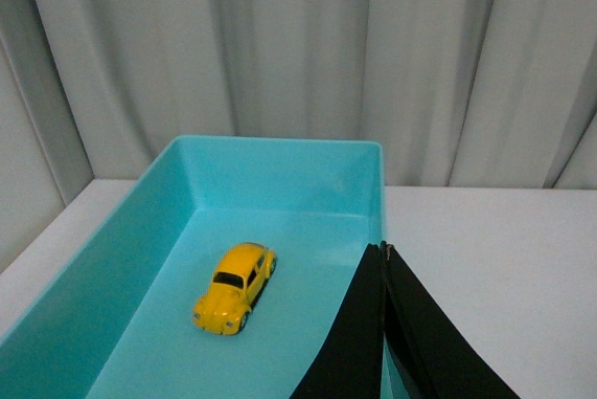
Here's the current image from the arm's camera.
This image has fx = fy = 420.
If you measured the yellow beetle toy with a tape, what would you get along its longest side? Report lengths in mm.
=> 91
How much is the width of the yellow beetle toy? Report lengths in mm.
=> 45
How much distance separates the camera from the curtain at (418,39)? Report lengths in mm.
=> 456
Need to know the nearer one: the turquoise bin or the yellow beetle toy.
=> yellow beetle toy
